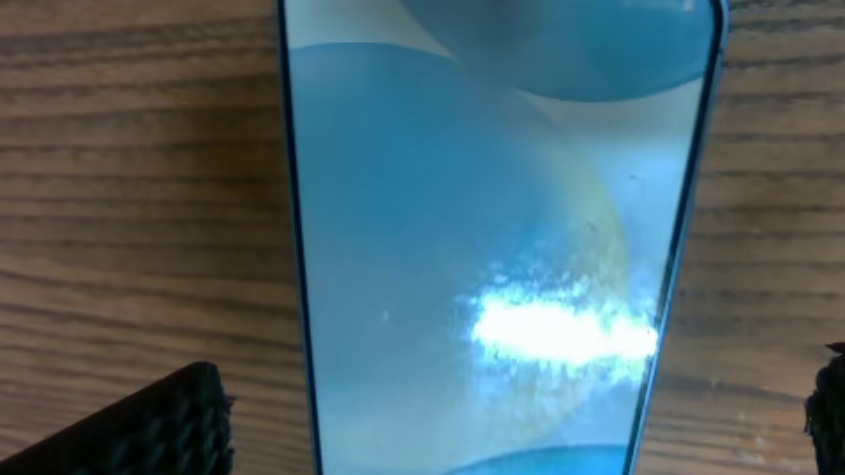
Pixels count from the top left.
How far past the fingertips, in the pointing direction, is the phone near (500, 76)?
Around 3.2 cm forward.
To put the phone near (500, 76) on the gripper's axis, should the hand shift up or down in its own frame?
It's up in the gripper's frame.
